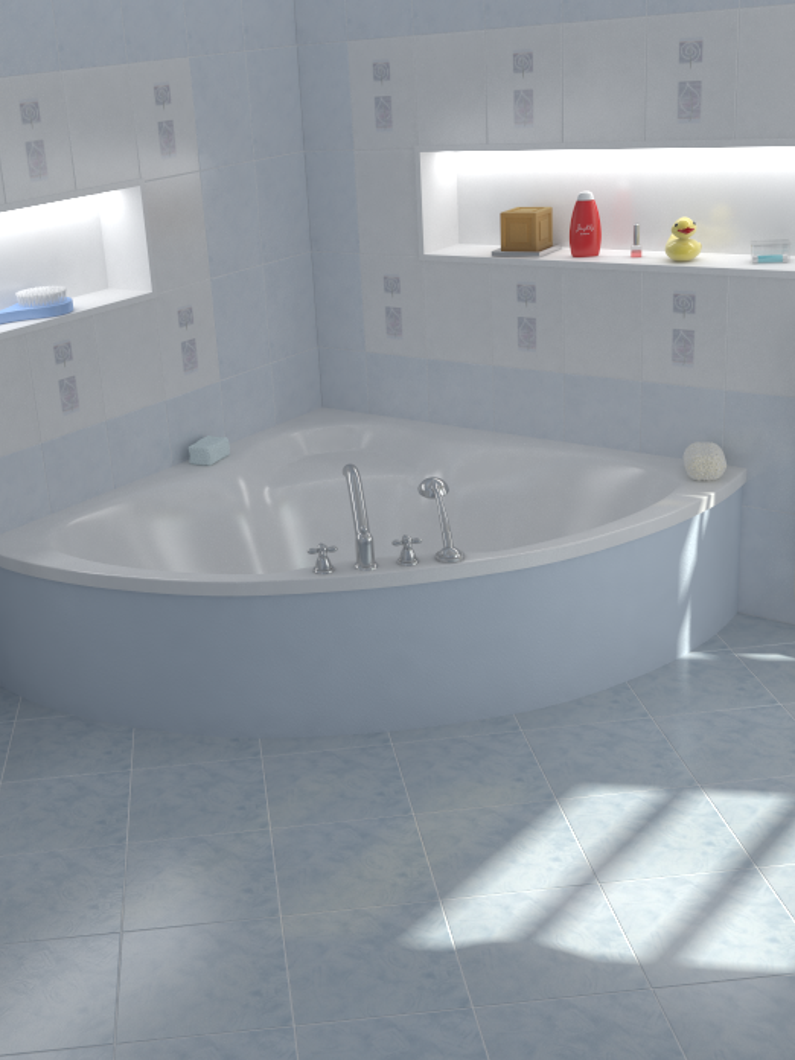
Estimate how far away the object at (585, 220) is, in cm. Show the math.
Edge pixels: (585, 191), (585, 257)
Real span ≈ 19.5 cm
Span in the image = 257 - 191 = 66 px
Focal length ≈ 1350 px
Depth = focal length * real span / span in the image = 1350 * 19.5 / 66 = 398.9 cm
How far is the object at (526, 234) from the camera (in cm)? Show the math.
Edge pixels: (500, 231), (552, 231)
Real span ≈ 16.2 cm
Span in the image = 552 - 500 = 52 px
Depth = focal length * real span / span in the image = 1350 * 16.2 / 52 = 420.6 cm
